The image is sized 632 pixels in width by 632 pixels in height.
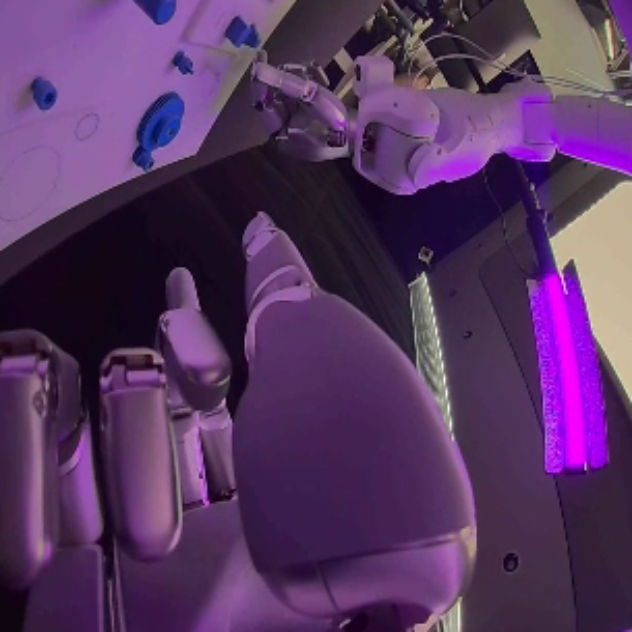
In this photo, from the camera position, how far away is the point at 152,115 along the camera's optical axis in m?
0.22

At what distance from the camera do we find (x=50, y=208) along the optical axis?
0.17 metres

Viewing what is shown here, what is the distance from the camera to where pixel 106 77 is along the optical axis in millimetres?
141

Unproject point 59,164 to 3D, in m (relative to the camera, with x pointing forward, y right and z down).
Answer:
(0.152, -0.203, -0.107)

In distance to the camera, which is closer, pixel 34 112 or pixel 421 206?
pixel 34 112

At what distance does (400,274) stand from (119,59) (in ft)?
9.53

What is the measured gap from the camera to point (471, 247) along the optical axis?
101.43 inches

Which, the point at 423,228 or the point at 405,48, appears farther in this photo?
the point at 423,228

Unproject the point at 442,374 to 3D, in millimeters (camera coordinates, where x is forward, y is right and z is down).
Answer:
(1872, 894, 310)

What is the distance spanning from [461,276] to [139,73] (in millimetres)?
2686

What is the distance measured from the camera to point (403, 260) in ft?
9.26

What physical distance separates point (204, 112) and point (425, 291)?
104.32 inches

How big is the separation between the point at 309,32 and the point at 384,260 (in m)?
2.26

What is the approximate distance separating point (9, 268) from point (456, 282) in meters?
2.74

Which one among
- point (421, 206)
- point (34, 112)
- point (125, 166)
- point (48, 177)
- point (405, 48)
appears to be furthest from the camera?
point (421, 206)

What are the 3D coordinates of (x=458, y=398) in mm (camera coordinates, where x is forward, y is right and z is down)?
(1639, 911, 397)

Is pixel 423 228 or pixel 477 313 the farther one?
pixel 423 228

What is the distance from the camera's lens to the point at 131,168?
264 mm

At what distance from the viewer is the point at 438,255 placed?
2789 mm

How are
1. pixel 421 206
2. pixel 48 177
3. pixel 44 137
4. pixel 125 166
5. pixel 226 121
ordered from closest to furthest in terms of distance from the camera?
pixel 44 137 < pixel 48 177 < pixel 125 166 < pixel 226 121 < pixel 421 206

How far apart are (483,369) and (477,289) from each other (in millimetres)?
722

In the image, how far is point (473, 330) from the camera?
1.91m

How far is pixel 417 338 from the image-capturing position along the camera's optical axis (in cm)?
231.7
